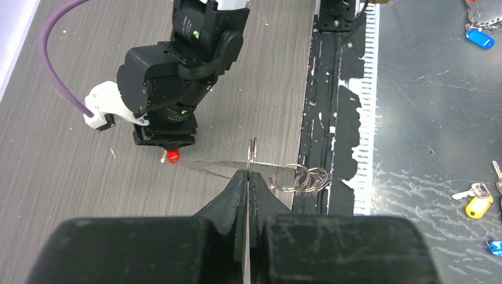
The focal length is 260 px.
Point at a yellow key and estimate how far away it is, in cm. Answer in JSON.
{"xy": [476, 208], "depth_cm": 39.9}
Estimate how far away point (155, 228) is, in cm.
3.3
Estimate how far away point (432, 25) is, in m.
0.490
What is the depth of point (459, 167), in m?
0.422
